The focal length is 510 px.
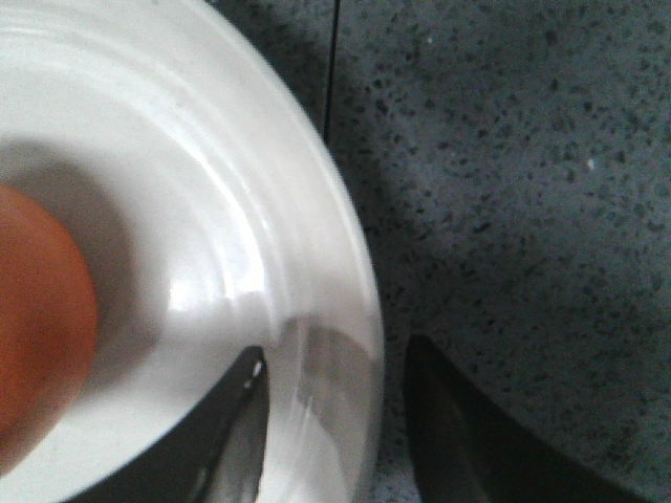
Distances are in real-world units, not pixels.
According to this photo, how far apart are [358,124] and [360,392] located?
67mm

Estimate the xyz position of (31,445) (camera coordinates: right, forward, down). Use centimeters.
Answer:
(-6.4, 11.2, 4.4)

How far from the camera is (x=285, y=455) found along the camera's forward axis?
136mm

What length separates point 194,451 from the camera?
0.074m

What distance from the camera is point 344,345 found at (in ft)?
0.398

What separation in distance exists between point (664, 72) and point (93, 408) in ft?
0.565

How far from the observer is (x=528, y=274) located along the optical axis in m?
0.134

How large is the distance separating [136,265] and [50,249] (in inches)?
1.08

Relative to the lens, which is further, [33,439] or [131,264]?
[131,264]

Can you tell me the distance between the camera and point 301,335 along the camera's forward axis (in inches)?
5.21

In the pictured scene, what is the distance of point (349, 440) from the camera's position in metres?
0.120

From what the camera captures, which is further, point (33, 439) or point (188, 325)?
point (188, 325)

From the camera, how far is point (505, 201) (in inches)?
5.23

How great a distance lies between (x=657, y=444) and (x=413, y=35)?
124 millimetres

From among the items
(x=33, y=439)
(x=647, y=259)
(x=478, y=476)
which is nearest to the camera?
(x=478, y=476)

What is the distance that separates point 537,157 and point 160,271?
102 millimetres

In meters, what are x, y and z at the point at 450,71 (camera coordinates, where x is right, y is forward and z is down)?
(0.030, 0.131, -0.042)

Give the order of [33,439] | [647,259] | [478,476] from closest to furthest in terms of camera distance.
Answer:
[478,476] < [33,439] < [647,259]

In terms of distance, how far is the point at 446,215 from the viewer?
0.440ft

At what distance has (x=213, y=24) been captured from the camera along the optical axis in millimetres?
107

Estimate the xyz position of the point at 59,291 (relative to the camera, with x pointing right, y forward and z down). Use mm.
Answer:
(-58, 111, 11)

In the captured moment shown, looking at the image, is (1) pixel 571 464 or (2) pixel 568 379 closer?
(1) pixel 571 464
